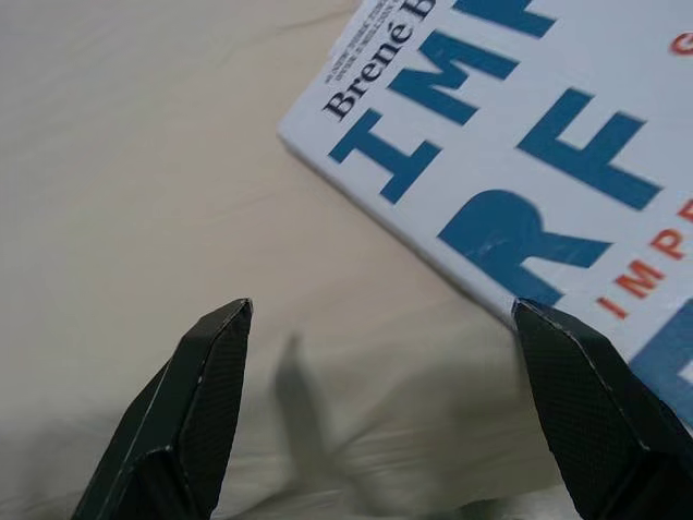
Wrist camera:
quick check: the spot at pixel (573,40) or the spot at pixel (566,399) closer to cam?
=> The spot at pixel (566,399)
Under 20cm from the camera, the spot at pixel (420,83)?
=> Yep
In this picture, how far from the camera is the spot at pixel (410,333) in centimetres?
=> About 13.3cm
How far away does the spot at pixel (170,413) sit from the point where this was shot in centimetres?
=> About 7.2cm
